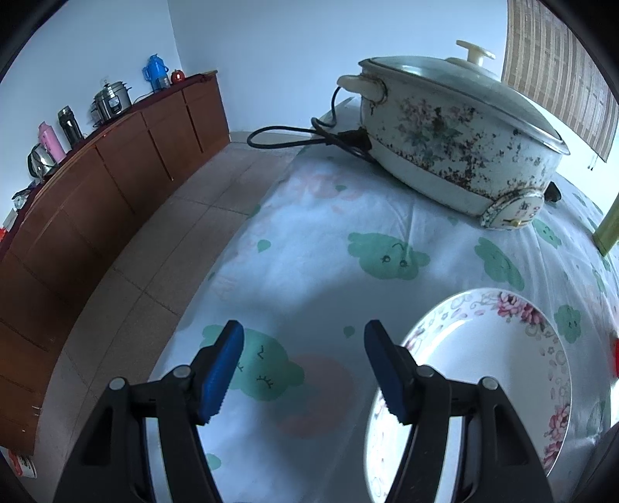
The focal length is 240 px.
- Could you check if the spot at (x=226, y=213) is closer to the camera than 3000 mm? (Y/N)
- Y
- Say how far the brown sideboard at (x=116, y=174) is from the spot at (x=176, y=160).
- 541 mm
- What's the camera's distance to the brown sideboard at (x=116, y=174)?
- 1088 mm
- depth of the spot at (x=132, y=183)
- 1238 mm
